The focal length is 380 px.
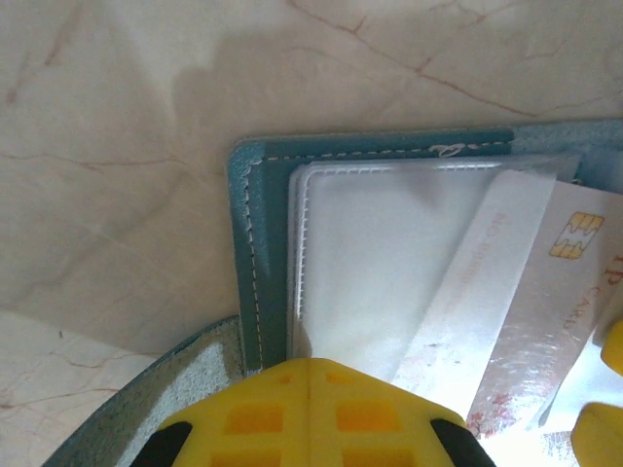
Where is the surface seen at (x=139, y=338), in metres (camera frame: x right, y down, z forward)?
(-0.038, 0.023, 0.086)

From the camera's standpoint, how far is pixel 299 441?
58 millimetres

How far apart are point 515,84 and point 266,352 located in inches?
3.13

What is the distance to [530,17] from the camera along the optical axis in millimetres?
71

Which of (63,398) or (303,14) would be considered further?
(63,398)

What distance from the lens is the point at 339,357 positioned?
9.4 centimetres

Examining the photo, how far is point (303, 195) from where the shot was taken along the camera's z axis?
0.074m

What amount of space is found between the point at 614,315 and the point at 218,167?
0.357ft

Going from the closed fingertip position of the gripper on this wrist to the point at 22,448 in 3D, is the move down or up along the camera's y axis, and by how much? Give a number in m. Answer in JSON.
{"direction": "down", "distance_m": 0.018}

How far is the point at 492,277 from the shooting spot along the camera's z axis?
0.090 meters

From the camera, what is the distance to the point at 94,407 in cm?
9.3

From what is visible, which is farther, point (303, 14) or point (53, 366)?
point (53, 366)

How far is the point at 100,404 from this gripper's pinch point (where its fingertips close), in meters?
0.052

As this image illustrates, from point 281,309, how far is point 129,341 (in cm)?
3.5

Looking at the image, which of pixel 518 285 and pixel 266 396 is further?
pixel 518 285

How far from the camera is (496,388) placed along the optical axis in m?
0.110

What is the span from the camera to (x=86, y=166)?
0.066 metres

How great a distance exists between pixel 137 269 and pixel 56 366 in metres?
0.032

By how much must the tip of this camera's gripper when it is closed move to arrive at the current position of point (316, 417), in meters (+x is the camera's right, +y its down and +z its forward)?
(0.001, -0.004, -0.029)

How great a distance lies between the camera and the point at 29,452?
9.6 cm

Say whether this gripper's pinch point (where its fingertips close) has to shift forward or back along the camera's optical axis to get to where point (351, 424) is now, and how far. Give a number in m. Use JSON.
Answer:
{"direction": "back", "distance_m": 0.022}

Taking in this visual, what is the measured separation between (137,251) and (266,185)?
29 mm

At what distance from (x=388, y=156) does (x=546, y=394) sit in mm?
95

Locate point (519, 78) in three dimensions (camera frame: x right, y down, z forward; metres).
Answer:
(0.043, -0.032, 0.077)

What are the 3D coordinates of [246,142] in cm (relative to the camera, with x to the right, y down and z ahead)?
(-1.1, -1.7, 7.0)
